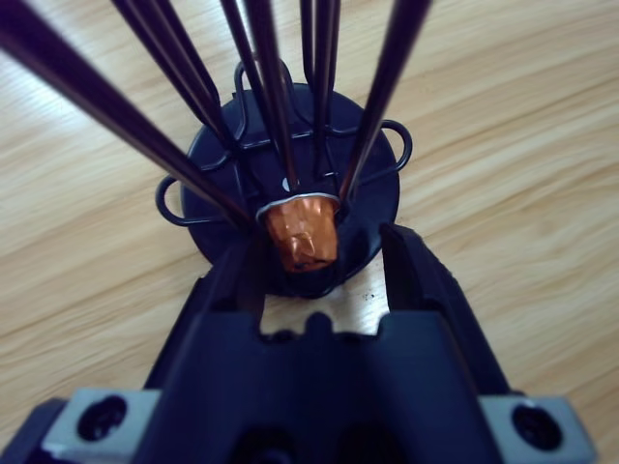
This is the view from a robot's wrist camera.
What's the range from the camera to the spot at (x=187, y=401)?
4.4cm.
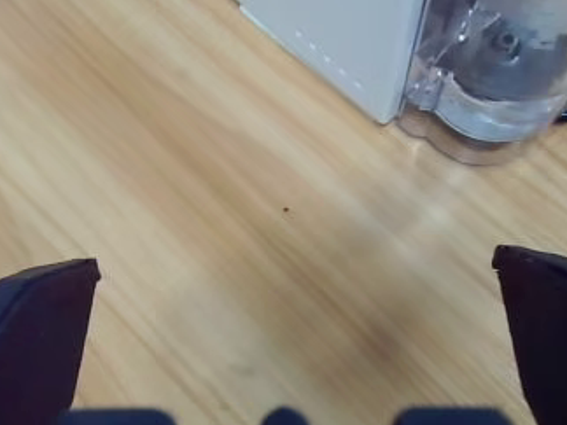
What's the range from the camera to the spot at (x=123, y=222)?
29.5cm.
